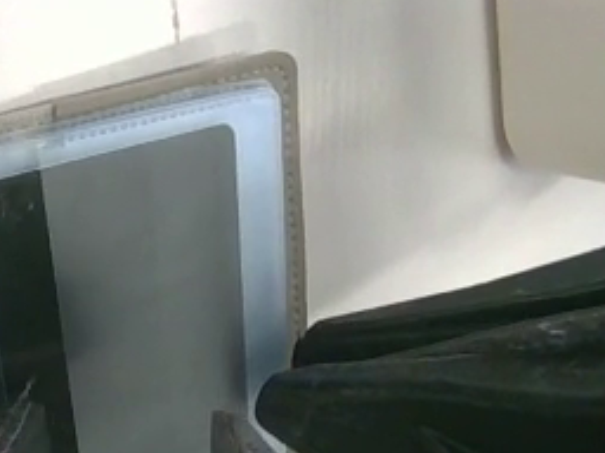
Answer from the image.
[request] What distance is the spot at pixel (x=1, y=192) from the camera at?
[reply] about 147 millimeters
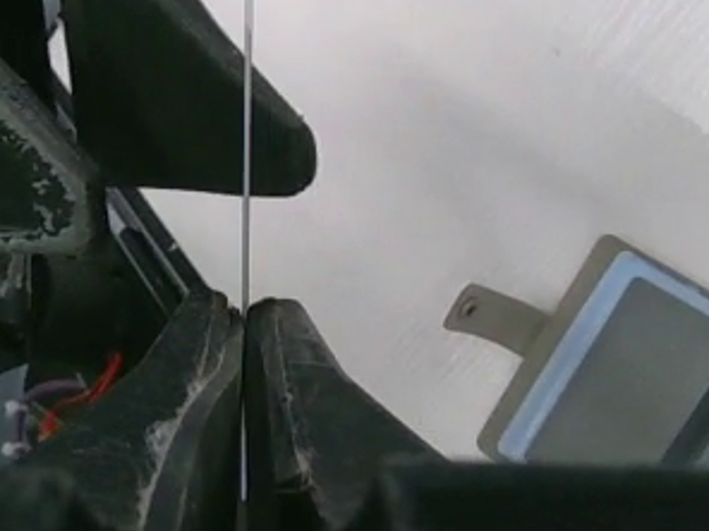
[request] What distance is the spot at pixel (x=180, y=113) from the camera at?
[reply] about 204 millimeters
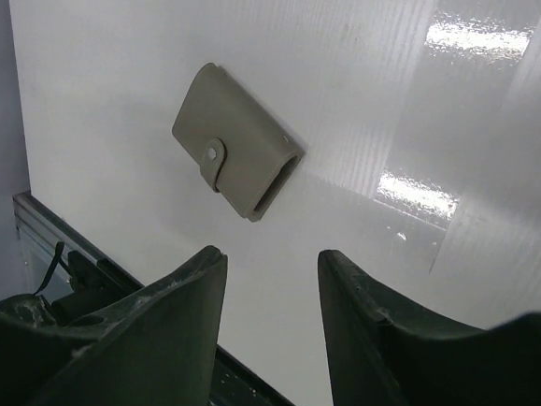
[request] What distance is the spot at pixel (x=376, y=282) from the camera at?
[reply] about 103 millimeters
